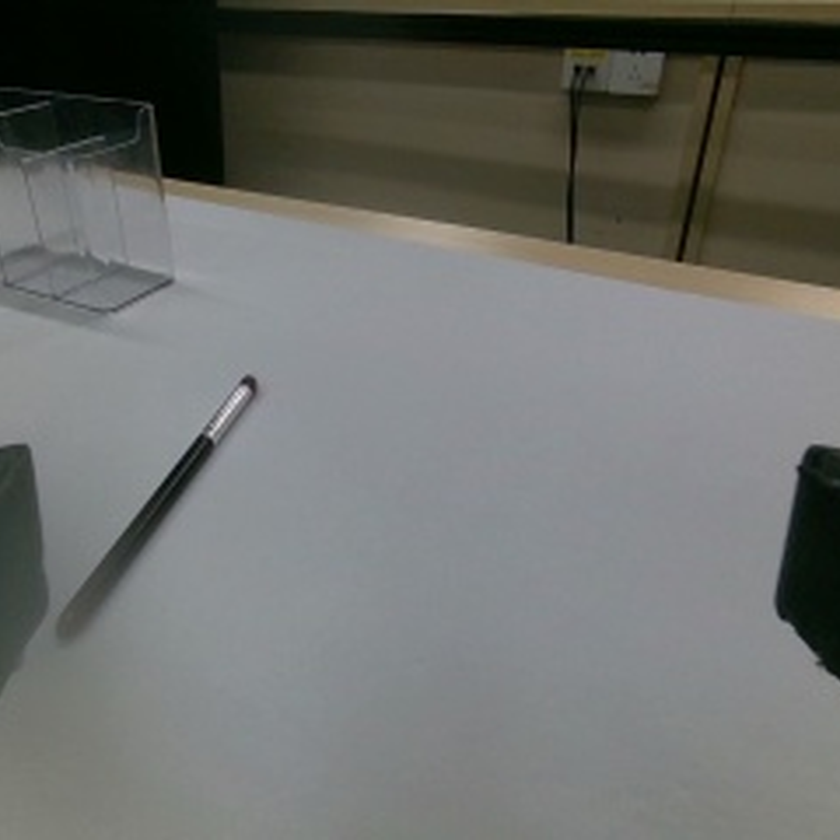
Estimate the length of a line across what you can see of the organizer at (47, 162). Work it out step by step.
True size ≈ 12.5 cm
Opposite edges: (34, 94), (60, 302)
Size in pixels = √((60 − 34)² + (302 − 94)²) = 210 px
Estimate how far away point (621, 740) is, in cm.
19.1
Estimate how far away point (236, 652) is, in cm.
21.9
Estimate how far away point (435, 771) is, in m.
0.186
